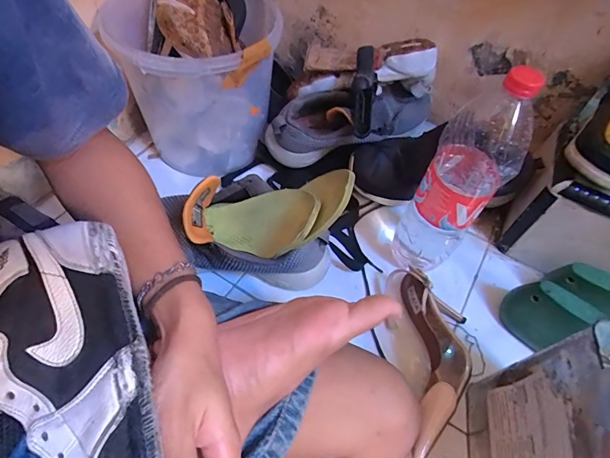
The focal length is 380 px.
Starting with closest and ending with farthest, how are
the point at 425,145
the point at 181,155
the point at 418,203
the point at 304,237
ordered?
the point at 304,237
the point at 418,203
the point at 425,145
the point at 181,155

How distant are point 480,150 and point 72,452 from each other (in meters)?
0.469

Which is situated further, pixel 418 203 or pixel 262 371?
pixel 418 203

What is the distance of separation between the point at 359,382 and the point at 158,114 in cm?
48.0

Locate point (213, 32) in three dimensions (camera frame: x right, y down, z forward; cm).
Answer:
(-11.8, -25.3, 49.0)

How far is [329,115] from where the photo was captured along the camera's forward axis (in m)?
0.605

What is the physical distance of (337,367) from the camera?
0.371m

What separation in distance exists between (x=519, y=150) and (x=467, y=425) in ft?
1.092

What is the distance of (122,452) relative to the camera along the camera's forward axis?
0.193 metres

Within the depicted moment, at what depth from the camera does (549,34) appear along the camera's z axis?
0.542 meters

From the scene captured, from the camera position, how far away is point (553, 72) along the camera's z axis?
0.558m

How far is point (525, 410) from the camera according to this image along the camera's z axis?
1.238 ft

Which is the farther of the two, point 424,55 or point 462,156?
point 424,55

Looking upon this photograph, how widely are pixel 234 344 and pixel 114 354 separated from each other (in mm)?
120

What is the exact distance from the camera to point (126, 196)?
0.354 m

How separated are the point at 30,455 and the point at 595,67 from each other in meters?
0.789

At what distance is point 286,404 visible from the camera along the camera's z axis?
33.4 centimetres

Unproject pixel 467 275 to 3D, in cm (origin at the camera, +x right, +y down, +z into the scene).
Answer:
(25.6, 7.2, 59.6)

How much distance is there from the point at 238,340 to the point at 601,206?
1.588 ft

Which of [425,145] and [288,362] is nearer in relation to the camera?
[288,362]

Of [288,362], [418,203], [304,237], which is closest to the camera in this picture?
[288,362]

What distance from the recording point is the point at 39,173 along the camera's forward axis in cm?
60.2

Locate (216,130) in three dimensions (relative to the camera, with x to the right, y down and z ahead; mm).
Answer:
(-147, -163, 630)
